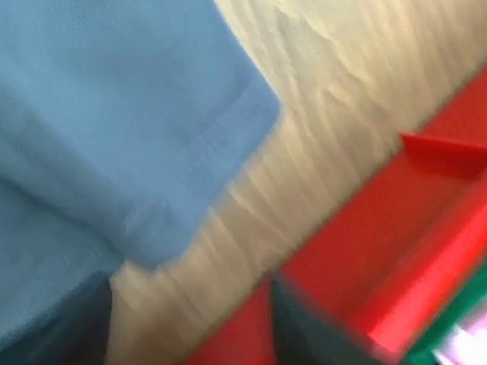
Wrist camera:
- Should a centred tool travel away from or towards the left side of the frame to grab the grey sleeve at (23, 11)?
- towards
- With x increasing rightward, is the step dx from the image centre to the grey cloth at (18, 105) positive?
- no
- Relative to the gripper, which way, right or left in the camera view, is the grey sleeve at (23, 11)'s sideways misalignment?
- left
